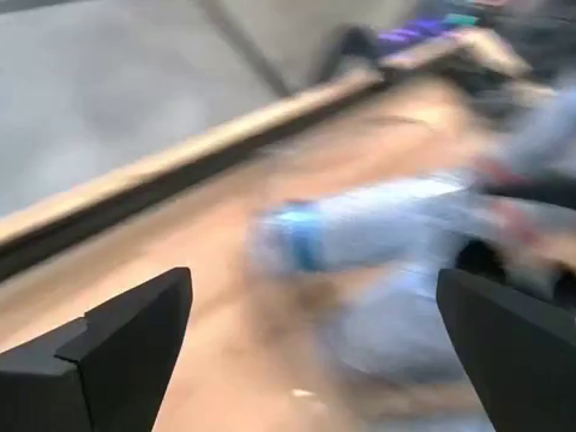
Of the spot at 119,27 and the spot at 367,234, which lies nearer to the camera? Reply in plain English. The spot at 367,234 is closer to the camera.
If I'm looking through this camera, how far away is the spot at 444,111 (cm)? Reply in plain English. Depth: 52.1 cm.
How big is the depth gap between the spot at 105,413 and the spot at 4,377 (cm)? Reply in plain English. That's about 2.1 cm.
